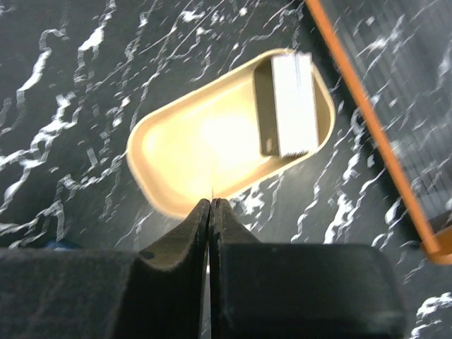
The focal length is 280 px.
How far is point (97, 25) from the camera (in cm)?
27.7
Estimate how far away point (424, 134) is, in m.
0.306
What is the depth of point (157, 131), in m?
0.282
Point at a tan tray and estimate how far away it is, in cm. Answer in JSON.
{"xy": [193, 150], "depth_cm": 28.9}
